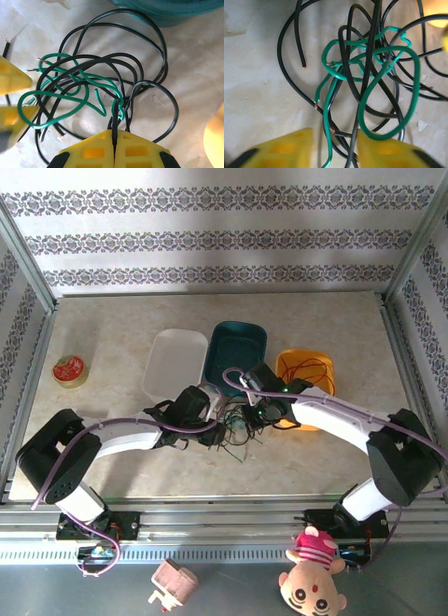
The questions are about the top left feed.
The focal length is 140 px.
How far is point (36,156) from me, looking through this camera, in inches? approximately 6.8in
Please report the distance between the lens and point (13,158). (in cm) approximately 17.8cm
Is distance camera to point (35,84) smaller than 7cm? nope
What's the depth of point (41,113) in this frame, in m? approximately 0.162m
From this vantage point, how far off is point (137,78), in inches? approximately 5.7in
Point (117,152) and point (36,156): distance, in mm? approximately 158mm
